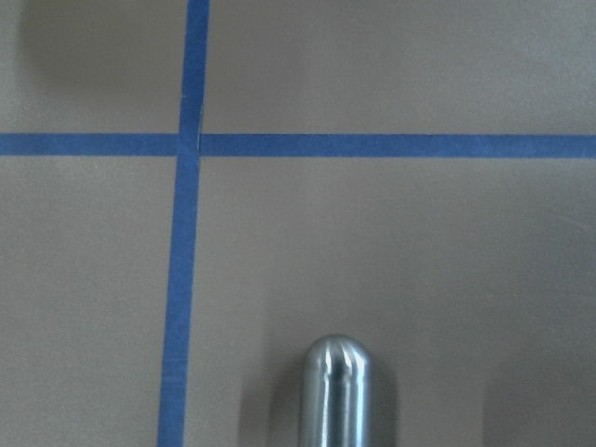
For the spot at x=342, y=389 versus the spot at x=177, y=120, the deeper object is the spot at x=177, y=120.
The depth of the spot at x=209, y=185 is 17.5 cm.
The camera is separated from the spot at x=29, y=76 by 18.6 cm.
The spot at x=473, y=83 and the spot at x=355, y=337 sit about 11.3 cm from each other.
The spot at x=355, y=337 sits 16.3 cm from the camera.
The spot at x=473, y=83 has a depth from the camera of 17.7 cm.
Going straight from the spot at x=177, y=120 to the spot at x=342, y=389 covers 12.3 cm.
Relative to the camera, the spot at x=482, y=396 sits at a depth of 15.8 cm.
